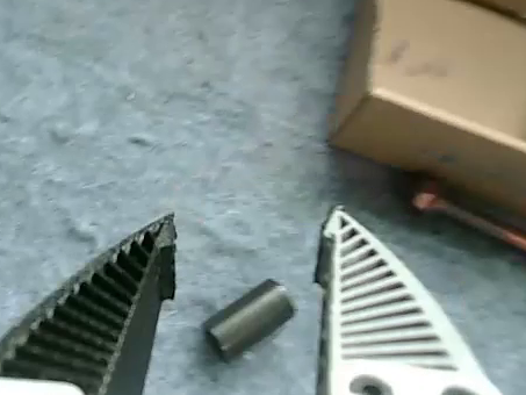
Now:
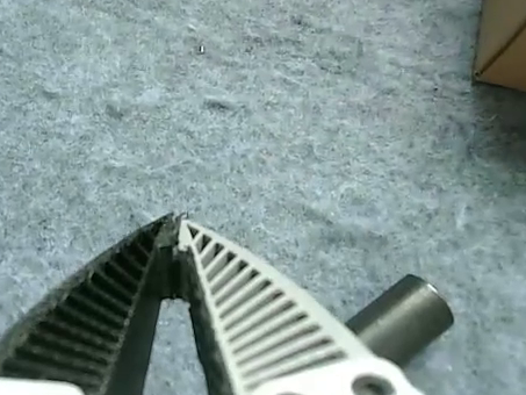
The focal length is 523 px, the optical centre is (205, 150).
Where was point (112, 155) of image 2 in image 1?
[53, 171]
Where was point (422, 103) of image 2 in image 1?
[290, 156]
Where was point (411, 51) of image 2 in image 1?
[286, 117]
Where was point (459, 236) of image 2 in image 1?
[304, 252]
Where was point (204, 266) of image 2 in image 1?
hidden
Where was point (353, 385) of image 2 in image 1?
on the gripper
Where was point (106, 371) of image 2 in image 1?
on the gripper
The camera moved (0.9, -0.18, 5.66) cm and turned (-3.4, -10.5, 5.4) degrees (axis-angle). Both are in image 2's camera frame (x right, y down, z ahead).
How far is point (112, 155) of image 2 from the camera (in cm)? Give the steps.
In image 1: (53, 171)
Lens distortion: small
With the camera's turn undone = (53, 171) rotated by (3.4, 10.5, -5.4) degrees = (154, 149)
Parallax in x = 154 - 112 = 42 px
Pixels from centre = 154 - 205 = -51 px
Depth = (focal length · move right - pixels from centre · move ahead) / parallax = (523 · 0.9 - (-51) · 5.66) / 42 = (470.7 - (-288.66)) / 42 = 759.36 / 42 = 18.1 cm
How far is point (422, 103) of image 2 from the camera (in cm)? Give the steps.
In image 1: (290, 156)
Lens distortion: small
With the camera's turn undone = (290, 156) rotated by (3.4, 10.5, -5.4) degrees = (391, 111)
Parallax in x = 391 - 422 = -31 px
Pixels from centre = 391 - 205 = 186 px
Depth = (focal length · move right - pixels from centre · move ahead) / parallax = (523 · 0.9 - 186 · 5.66) / (-31) = (470.7 - 1052.76) / (-31) = -582.06 / (-31) = 18.8 cm
